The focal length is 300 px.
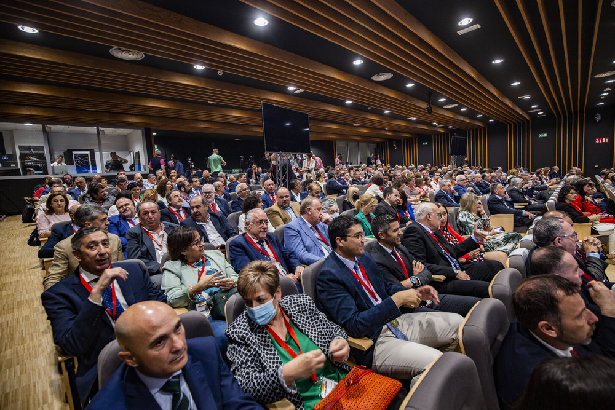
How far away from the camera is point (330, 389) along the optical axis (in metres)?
1.41

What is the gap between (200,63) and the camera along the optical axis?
17.0ft

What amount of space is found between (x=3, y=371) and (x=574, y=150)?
19453 millimetres

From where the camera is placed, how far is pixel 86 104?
726 cm

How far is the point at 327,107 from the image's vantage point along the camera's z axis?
9.63m

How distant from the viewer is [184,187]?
519cm

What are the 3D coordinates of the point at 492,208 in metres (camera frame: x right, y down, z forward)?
(3.12, 0.05, 5.04)

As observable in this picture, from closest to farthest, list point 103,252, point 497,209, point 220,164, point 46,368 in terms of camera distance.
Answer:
point 103,252
point 46,368
point 497,209
point 220,164

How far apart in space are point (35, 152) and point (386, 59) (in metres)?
10.3

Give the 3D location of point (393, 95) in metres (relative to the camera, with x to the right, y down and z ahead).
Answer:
(2.43, -3.10, 8.48)

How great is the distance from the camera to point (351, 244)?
1883 millimetres

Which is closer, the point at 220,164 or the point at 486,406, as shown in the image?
the point at 486,406

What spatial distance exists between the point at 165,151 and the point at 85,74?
9424mm

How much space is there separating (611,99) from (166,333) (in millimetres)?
16920

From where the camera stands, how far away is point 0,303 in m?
3.18

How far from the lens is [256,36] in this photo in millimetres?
4734

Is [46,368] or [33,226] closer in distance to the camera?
[46,368]

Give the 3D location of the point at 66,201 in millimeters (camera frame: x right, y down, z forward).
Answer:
(-3240, -41, 4016)

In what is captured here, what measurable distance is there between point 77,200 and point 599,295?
26.3 feet

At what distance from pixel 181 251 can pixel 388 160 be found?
20351 mm

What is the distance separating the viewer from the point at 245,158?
17.4m

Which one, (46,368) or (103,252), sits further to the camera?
(46,368)

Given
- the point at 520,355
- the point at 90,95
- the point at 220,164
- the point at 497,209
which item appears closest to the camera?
the point at 520,355
